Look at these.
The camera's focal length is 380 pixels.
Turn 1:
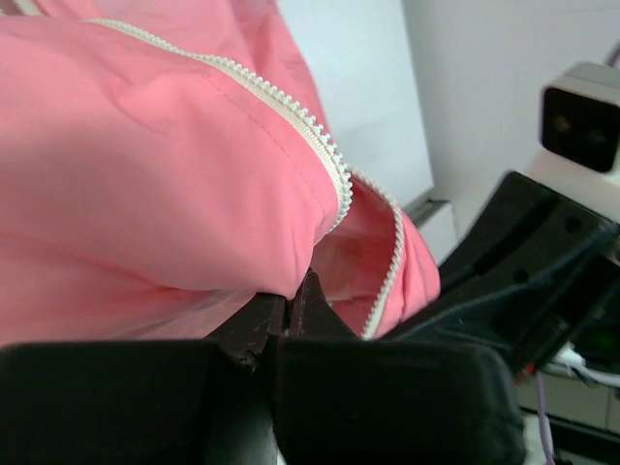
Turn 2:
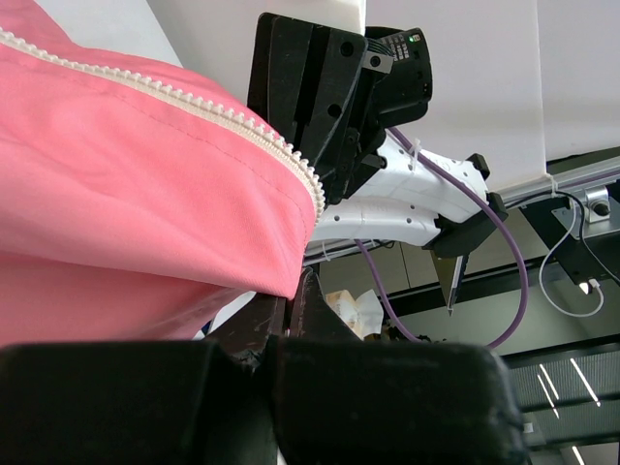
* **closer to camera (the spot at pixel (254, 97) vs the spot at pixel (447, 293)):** spot at pixel (254, 97)
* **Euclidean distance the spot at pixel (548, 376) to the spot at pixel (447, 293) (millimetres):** 4096
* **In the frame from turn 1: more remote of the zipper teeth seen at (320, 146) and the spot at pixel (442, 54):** spot at pixel (442, 54)
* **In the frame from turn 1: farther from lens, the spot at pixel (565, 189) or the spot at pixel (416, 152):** spot at pixel (416, 152)
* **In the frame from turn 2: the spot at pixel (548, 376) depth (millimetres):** 3998
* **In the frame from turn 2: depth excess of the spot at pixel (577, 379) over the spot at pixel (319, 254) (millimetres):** 3112
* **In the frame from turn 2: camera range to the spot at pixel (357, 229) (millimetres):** 480
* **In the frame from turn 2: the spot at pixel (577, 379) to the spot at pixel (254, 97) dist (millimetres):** 4964
